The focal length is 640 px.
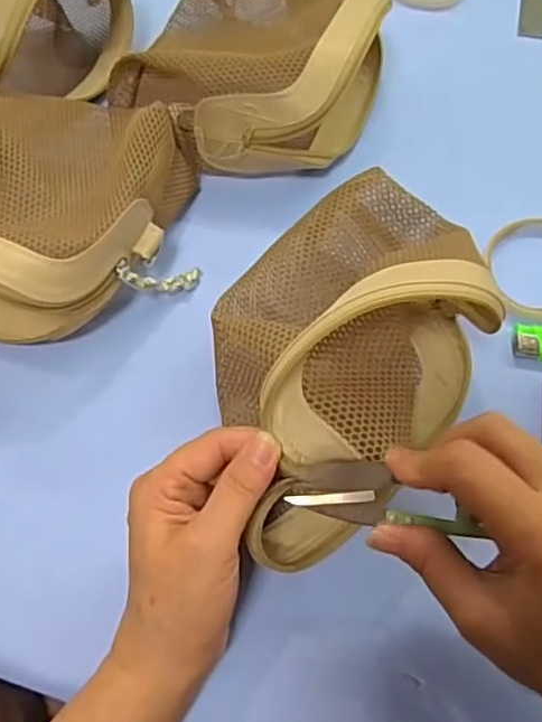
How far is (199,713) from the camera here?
1.027ft

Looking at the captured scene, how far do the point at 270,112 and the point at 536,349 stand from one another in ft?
0.749

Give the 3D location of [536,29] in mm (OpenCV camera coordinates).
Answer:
(240, -300, 556)

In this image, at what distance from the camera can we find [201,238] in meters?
0.452

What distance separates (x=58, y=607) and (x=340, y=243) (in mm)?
255

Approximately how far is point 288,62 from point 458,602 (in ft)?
1.114

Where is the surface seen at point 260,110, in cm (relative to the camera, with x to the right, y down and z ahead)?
(-0.7, -16.8, 41.7)

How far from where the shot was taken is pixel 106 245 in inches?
14.54

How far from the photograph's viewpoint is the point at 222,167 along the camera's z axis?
0.461 meters

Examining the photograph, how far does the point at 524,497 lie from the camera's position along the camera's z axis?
0.240 m

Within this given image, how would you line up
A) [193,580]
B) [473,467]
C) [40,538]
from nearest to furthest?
[473,467] → [193,580] → [40,538]

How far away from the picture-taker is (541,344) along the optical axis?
395 mm

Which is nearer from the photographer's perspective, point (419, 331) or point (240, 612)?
point (240, 612)

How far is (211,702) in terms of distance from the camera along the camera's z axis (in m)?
0.316

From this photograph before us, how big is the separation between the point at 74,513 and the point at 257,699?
0.136 meters

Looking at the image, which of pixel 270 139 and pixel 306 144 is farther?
pixel 306 144

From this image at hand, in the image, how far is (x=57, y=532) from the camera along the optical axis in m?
0.364

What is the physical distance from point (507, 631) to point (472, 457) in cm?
6.4

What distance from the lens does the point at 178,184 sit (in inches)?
17.21

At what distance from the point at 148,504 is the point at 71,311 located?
0.493ft

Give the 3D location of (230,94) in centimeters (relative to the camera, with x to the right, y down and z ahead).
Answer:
(-2.7, -18.1, 42.1)

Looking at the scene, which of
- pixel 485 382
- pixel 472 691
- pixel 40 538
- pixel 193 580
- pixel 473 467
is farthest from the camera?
pixel 485 382

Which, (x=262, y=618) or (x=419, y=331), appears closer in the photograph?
(x=262, y=618)
